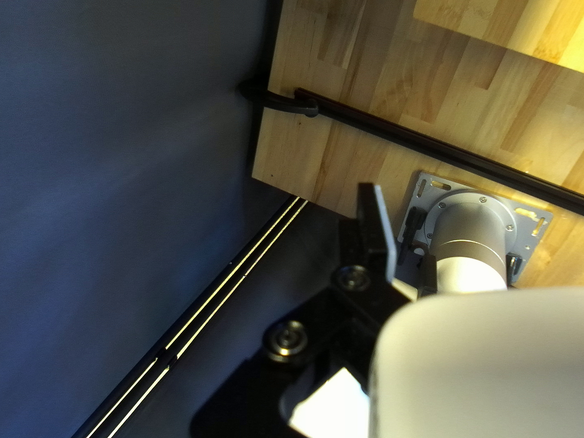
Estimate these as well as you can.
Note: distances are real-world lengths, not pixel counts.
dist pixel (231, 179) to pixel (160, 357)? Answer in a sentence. Pixel (231, 179) and pixel (160, 357) sit about 30 centimetres from each other.
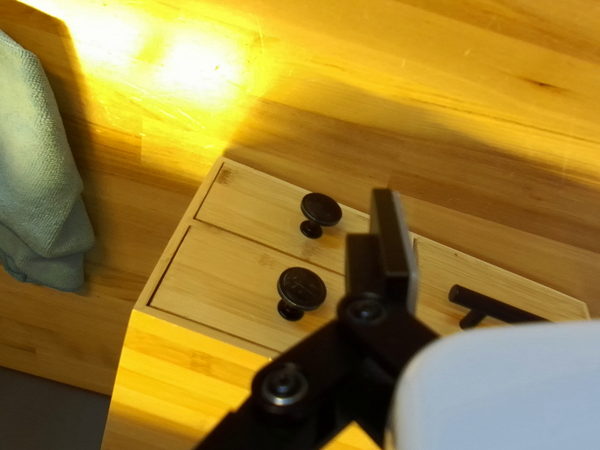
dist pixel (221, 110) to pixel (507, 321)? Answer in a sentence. Pixel (221, 110) and pixel (507, 321) sit about 25 centimetres from each other.
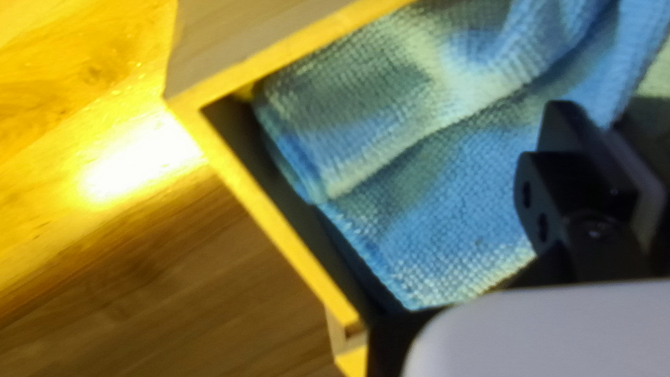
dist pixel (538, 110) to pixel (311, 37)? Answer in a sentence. Pixel (538, 110) and pixel (311, 37) sit about 6 centimetres from each other.
